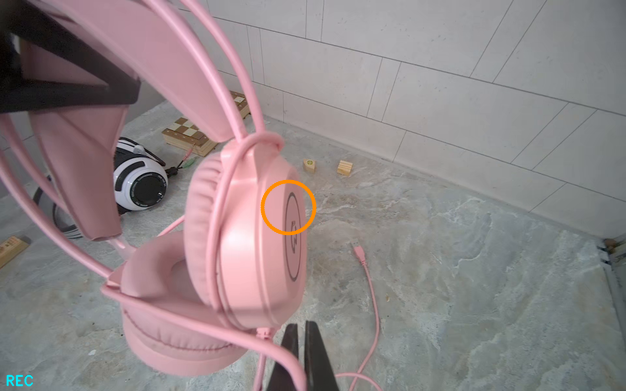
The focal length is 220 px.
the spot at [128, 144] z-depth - 43 cm
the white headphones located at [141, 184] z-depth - 40 cm
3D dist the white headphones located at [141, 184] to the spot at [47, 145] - 28 cm
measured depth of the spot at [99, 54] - 13 cm
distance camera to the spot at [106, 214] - 18 cm
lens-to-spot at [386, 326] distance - 34 cm
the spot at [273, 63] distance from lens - 56 cm
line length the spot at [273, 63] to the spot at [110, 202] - 52 cm
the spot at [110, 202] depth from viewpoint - 18 cm
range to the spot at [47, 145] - 15 cm
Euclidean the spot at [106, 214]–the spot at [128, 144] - 33 cm
